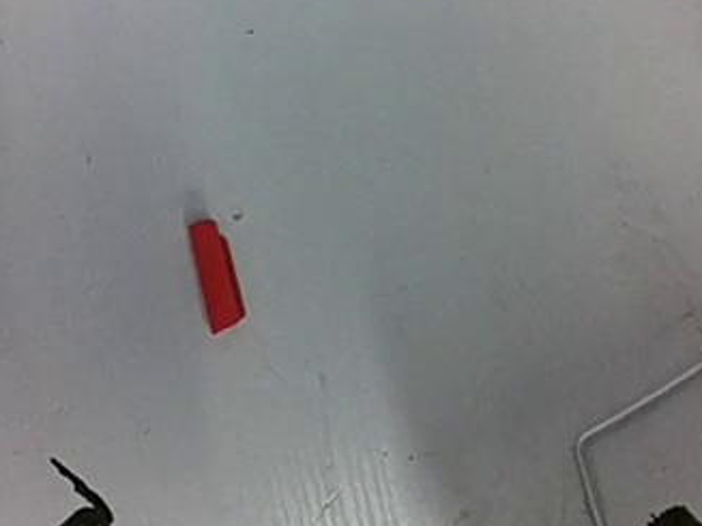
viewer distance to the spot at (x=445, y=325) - 0.296 m
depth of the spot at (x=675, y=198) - 0.335 m
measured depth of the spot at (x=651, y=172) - 0.334 m
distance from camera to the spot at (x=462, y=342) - 0.297 m
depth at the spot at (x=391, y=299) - 0.292 m
